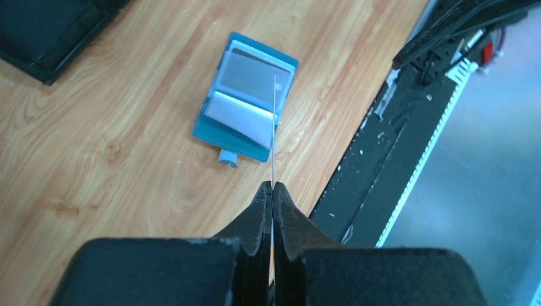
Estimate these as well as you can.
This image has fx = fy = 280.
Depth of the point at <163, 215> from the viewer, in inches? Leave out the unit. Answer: 14.2
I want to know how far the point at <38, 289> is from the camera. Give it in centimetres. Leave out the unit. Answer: 33.0
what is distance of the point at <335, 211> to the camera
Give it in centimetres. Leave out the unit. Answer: 41.5
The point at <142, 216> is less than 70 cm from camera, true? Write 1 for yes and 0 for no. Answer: 1
